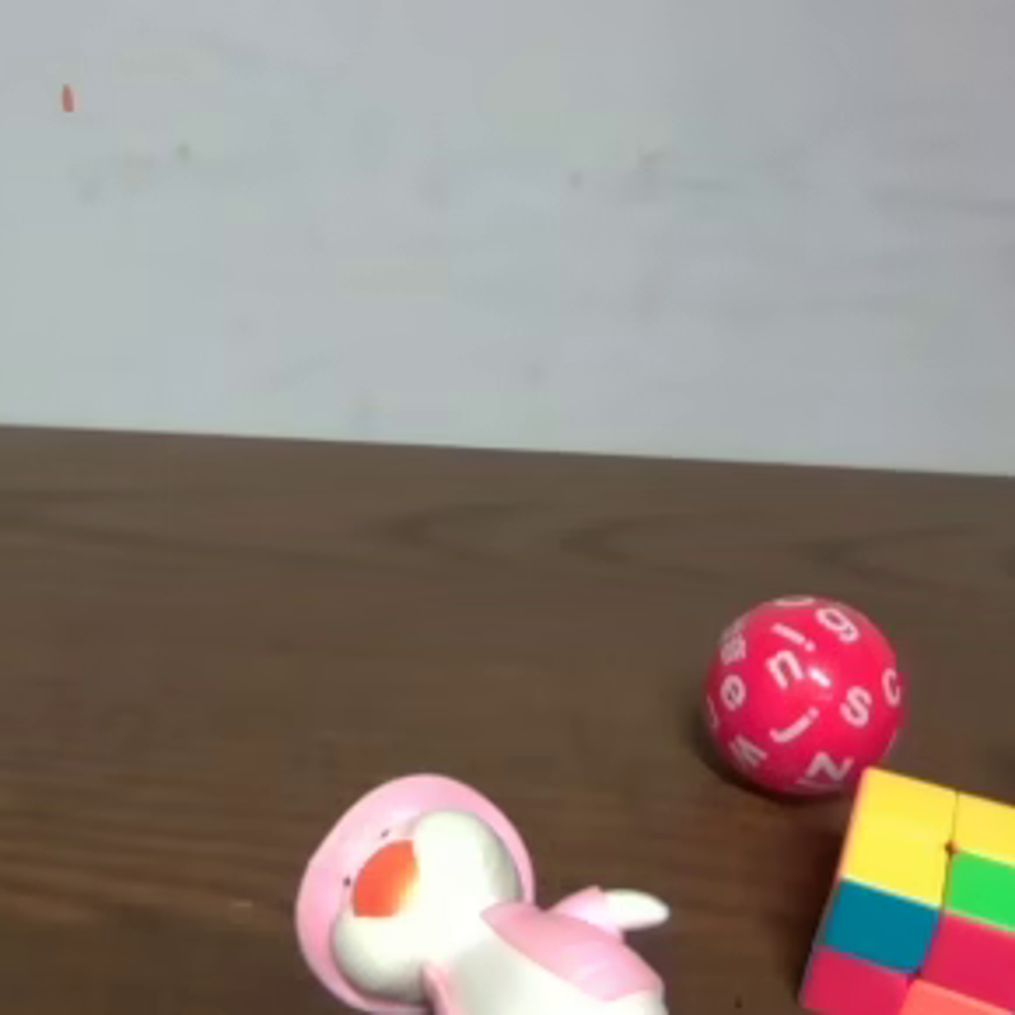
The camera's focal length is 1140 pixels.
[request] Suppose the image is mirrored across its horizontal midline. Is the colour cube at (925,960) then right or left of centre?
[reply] Right
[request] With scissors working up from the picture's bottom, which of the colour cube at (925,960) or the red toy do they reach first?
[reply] The colour cube
